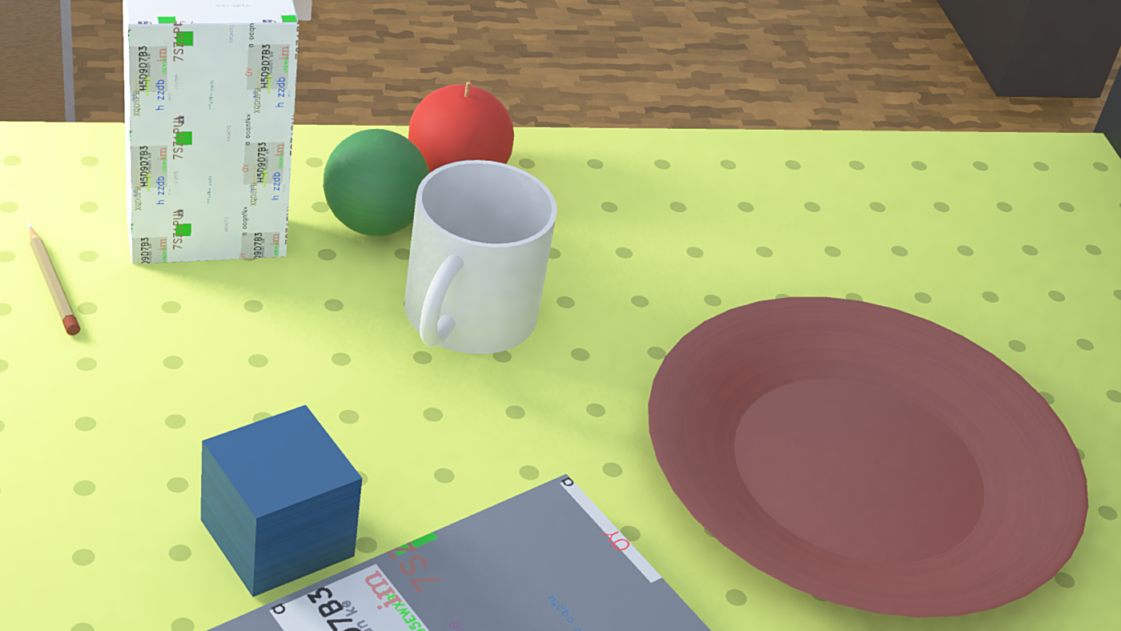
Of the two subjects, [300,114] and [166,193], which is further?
[300,114]

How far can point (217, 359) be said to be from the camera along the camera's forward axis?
1.028m

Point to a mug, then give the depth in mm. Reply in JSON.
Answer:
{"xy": [477, 275], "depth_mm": 1023}

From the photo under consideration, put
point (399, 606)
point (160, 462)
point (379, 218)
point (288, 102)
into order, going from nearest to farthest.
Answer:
point (399, 606)
point (160, 462)
point (288, 102)
point (379, 218)

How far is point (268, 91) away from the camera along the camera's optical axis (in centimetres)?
102.0

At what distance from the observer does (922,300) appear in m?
1.162

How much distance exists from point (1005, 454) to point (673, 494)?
20.4cm

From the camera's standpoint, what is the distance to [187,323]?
3.433 feet

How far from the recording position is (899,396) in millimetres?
1081

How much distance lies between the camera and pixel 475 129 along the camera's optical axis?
1139 millimetres

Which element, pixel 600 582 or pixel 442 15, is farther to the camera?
pixel 442 15

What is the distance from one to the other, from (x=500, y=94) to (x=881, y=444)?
185.2 cm

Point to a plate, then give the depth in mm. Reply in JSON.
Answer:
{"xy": [868, 456], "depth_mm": 1038}

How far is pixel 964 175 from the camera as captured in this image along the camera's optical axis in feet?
4.193

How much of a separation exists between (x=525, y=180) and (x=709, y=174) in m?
0.209

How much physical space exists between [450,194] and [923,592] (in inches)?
14.23

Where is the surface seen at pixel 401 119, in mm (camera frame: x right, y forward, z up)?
(-242, 2737, 298)

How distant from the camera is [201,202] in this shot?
1061mm

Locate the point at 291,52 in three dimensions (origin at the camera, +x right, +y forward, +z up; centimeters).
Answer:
(-15.1, 100.7, 14.7)
